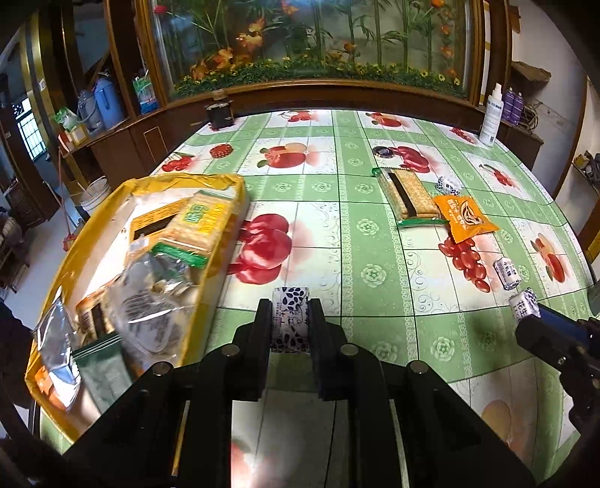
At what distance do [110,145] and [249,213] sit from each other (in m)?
1.45

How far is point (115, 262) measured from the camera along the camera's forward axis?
0.714ft

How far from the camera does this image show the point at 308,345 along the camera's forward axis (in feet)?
0.34

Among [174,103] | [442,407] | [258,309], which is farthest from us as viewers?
[174,103]

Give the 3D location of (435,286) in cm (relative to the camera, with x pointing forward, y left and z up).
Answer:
(17.2, -12.9, -3.5)

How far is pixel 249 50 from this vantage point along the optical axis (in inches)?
33.23

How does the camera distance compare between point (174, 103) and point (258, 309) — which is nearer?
point (258, 309)

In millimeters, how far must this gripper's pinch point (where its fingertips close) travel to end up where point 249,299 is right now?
63

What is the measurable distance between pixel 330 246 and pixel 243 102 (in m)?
1.14

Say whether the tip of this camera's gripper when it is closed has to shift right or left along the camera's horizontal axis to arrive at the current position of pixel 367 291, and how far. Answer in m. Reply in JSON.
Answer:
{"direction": "right", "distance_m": 0.064}

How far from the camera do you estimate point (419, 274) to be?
0.18 m

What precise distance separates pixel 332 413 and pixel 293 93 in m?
1.23

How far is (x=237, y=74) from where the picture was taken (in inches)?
37.28

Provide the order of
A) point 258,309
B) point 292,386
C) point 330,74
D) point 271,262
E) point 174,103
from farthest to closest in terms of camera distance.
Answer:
point 174,103, point 330,74, point 271,262, point 292,386, point 258,309

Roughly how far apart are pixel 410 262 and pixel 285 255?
4.62 inches

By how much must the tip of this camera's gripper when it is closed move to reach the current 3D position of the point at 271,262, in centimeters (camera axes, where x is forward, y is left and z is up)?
(7.7, 1.5, 2.0)

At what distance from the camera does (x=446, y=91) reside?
33.16 inches

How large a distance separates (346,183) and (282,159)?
4.39 inches

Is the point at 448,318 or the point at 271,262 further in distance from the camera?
the point at 271,262

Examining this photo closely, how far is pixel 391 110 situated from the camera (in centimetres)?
98.1

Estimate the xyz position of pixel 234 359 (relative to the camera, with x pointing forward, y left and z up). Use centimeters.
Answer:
(7.5, 2.0, -4.1)

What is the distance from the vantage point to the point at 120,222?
25.3 centimetres

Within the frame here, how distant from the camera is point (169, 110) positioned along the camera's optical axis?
3.415ft

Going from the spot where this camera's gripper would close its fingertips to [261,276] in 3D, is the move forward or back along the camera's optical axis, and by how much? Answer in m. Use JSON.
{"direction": "forward", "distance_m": 0.069}

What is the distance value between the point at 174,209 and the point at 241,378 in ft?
0.72

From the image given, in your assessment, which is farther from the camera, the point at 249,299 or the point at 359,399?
the point at 249,299

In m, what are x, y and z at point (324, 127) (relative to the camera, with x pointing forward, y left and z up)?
(0.413, -0.072, 0.236)
